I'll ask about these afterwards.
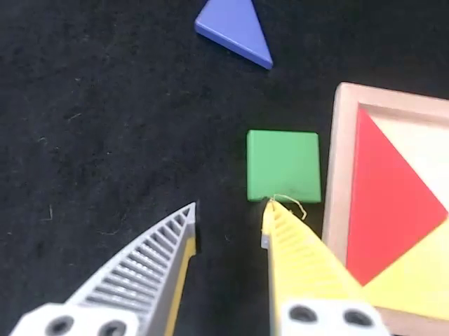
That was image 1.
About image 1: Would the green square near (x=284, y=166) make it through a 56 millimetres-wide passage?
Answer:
Yes.
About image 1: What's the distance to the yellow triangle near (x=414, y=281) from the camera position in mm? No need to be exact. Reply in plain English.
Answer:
The estimated depth of the yellow triangle near (x=414, y=281) from the camera is 147 millimetres.
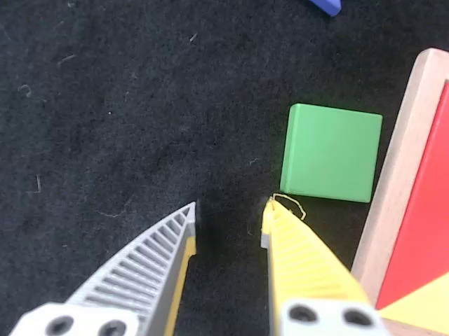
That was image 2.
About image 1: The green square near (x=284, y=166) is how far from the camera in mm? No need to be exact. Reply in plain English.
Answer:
Judging by eye, the green square near (x=284, y=166) is 155 millimetres from the camera.
